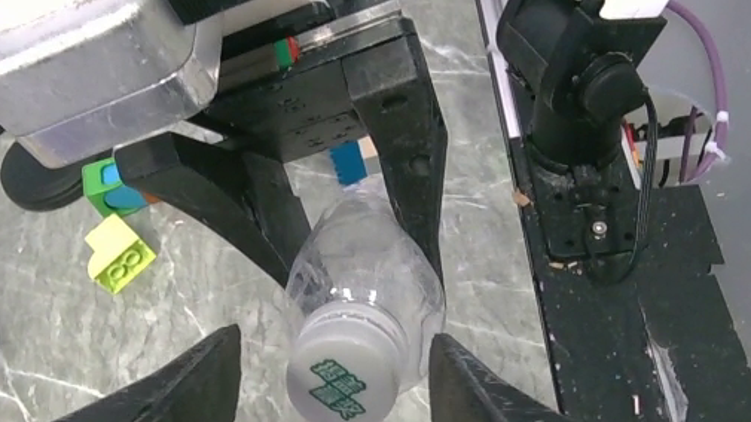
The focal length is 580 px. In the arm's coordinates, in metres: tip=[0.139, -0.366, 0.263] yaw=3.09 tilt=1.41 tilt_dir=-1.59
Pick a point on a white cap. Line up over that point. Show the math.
White cap: pixel (348, 355)
Going straight down, the gripper lands at: (334, 346)
Offset right in the picture ≈ 0.003 m
Offset up in the picture ≈ -0.002 m
Picture right, in the arm's axes = (cos(yaw), sin(yaw)) = (cos(3.09), sin(3.09)) = (-0.999, 0.052)
Picture up, in the arm's axes = (-sin(yaw), cos(yaw)) = (-0.052, -0.999)
Move = offset right × picture right + offset up × picture up = 0.003 × (-0.999, 0.052) + (-0.002) × (-0.052, -0.999) = (-0.003, 0.002) m
Goal = tip + move = (0.139, -0.366) + (-0.003, 0.002) = (0.136, -0.364) m
Length of the move = √((-0.003)² + 0.002²) = 0.004 m
Lined up already (within 0.02 m)? 0.004 < 0.02, so yes
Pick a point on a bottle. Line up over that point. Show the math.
Bottle: pixel (365, 289)
Going straight down, the gripper lands at: (334, 346)
Offset right in the picture ≈ 0.004 m
Offset up in the picture ≈ 0.025 m
Picture right, in the arm's axes = (cos(yaw), sin(yaw)) = (cos(3.09), sin(3.09)) = (-0.999, 0.052)
Picture up, in the arm's axes = (-sin(yaw), cos(yaw)) = (-0.052, -0.999)
Move = offset right × picture right + offset up × picture up = 0.004 × (-0.999, 0.052) + 0.025 × (-0.052, -0.999) = (-0.005, -0.025) m
Goal = tip + move = (0.139, -0.366) + (-0.005, -0.025) = (0.134, -0.391) m
Length of the move = √((-0.005)² + (-0.025)²) = 0.025 m
Lined up already (within 0.02 m)? 0.025 ≥ 0.02, so no
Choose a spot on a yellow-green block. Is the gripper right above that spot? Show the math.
Yellow-green block: pixel (119, 254)
Going straight down, the gripper lands at: (334, 346)
Offset right in the picture ≈ -0.236 m
Offset up in the picture ≈ 0.186 m
Picture right, in the arm's axes = (cos(yaw), sin(yaw)) = (cos(3.09), sin(3.09)) = (-0.999, 0.052)
Picture up, in the arm's axes = (-sin(yaw), cos(yaw)) = (-0.052, -0.999)
Move = offset right × picture right + offset up × picture up = -0.236 × (-0.999, 0.052) + 0.186 × (-0.052, -0.999) = (0.226, -0.198) m
Goal = tip + move = (0.139, -0.366) + (0.226, -0.198) = (0.365, -0.564) m
Length of the move = √(0.226² + (-0.198)²) = 0.300 m
Lined up (within 0.02 m)? 0.300 ≥ 0.02, so no
